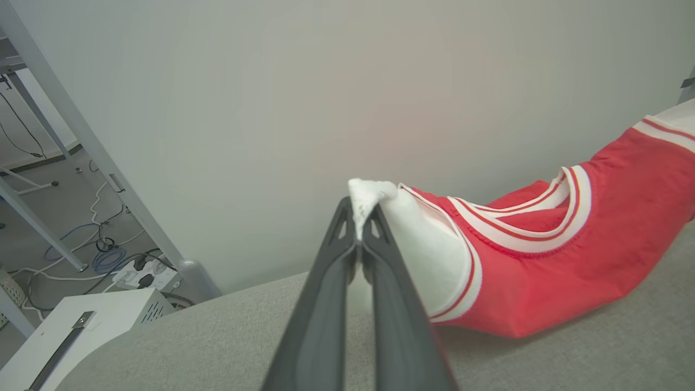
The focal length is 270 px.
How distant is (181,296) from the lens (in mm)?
784

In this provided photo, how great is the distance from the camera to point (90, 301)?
59.4cm

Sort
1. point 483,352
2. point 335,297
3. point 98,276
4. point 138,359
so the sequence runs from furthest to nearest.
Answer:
1. point 98,276
2. point 138,359
3. point 483,352
4. point 335,297

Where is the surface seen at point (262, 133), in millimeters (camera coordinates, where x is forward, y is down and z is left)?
(414, -81, 133)

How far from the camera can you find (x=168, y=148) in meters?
0.403

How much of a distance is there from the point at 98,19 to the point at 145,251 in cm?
95.1

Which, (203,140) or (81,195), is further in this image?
(81,195)

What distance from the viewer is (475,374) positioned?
193mm

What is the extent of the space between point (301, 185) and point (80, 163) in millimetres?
2462

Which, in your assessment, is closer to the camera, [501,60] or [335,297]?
[335,297]

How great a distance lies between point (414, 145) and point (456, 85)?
117 mm

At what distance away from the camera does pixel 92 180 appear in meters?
1.685

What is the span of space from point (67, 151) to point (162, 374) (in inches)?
101.24

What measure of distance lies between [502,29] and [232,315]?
1.759 feet

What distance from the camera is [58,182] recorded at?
175.6 centimetres

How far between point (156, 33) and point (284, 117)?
18.8cm

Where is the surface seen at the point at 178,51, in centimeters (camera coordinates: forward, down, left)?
(33.8, -17.5, 22.1)

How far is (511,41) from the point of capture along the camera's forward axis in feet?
1.330

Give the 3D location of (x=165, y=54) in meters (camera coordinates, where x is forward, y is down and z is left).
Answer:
(0.337, -0.172, 0.237)

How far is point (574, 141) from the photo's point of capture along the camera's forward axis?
532 mm

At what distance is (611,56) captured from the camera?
1.486 feet

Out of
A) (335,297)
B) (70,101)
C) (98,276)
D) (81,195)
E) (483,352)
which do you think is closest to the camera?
(335,297)
